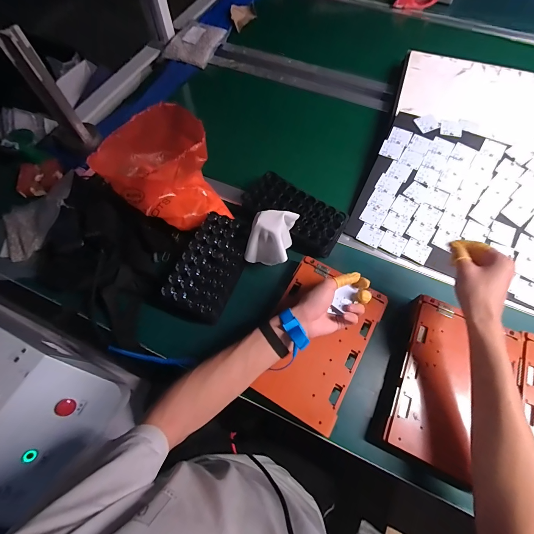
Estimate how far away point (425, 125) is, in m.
0.687
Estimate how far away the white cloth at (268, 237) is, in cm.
53.7
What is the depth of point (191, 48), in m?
0.881
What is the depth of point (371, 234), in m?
0.606
